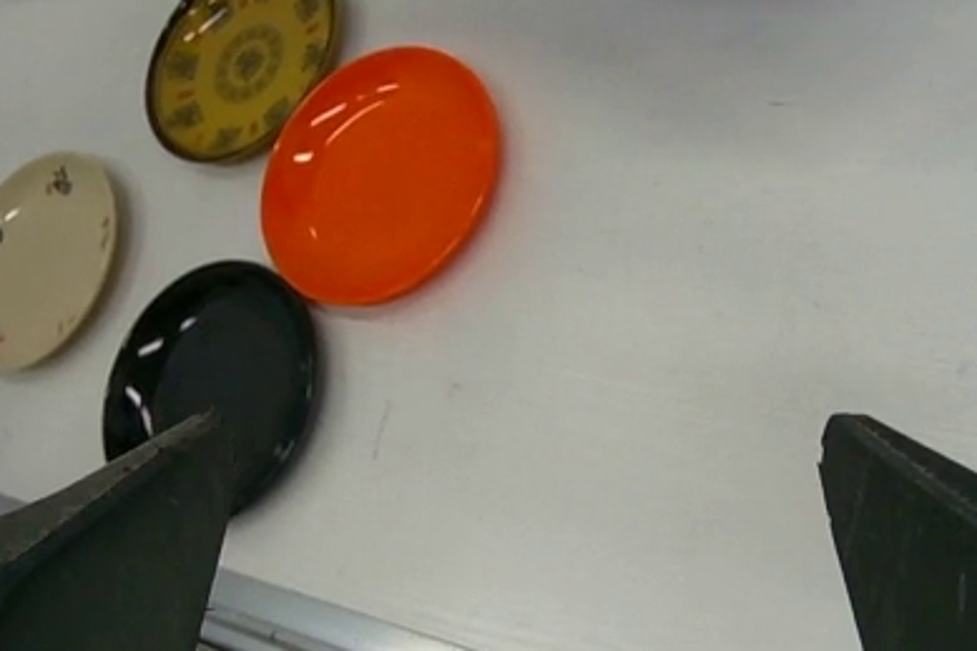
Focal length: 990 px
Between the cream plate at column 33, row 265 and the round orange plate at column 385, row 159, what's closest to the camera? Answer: Between the cream plate at column 33, row 265 and the round orange plate at column 385, row 159, the one more in the foreground is the round orange plate.
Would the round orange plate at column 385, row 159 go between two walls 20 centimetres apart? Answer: yes
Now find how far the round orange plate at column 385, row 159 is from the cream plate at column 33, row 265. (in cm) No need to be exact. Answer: In the real scene, the cream plate at column 33, row 265 and the round orange plate at column 385, row 159 are separated by 28 centimetres, point to point.
